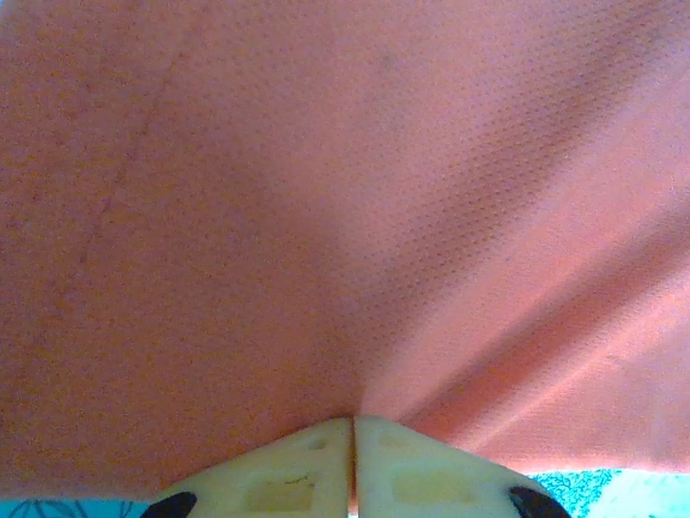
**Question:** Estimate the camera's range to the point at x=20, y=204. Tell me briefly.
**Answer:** Maybe 6.1 centimetres.

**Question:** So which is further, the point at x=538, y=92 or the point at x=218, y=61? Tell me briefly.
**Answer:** The point at x=538, y=92, I'd say.

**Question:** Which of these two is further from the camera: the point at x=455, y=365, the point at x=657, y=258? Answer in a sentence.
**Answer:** The more distant is the point at x=657, y=258.

